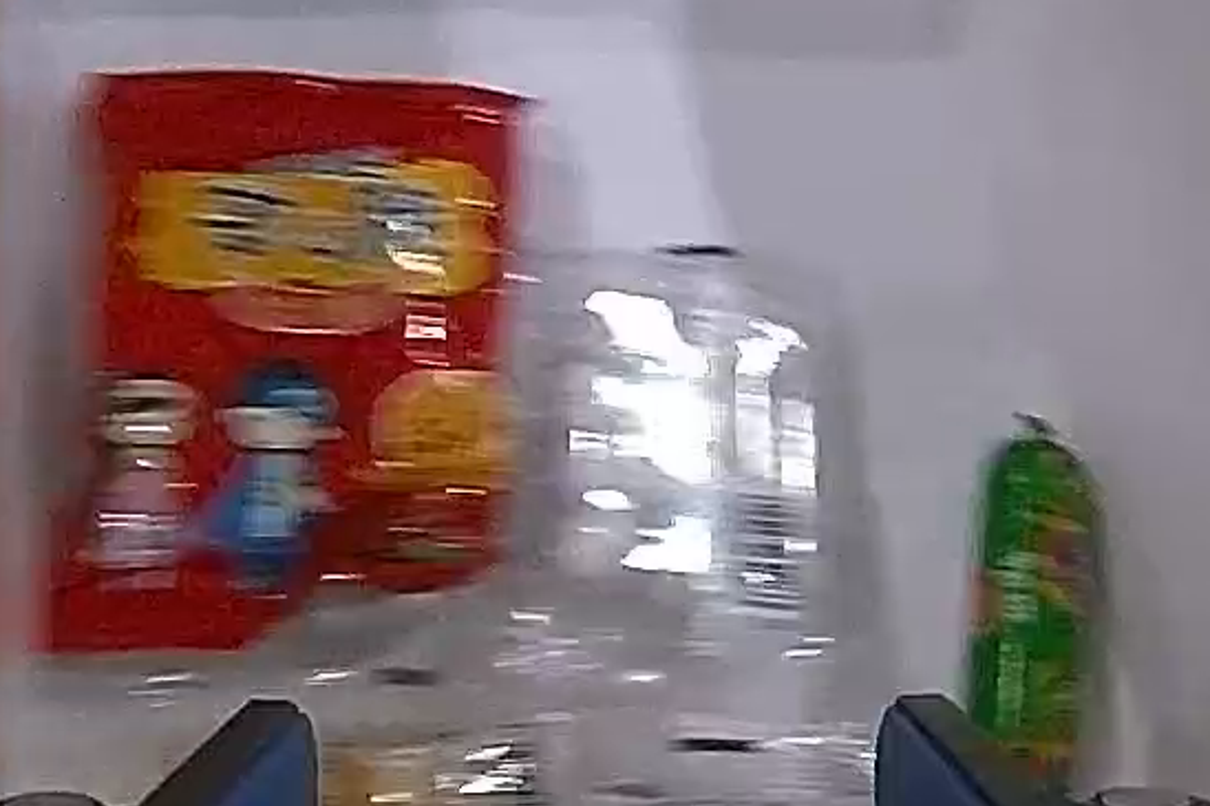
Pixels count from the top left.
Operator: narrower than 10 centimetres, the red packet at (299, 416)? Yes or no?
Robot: yes
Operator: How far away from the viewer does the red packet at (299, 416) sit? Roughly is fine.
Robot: 29 centimetres
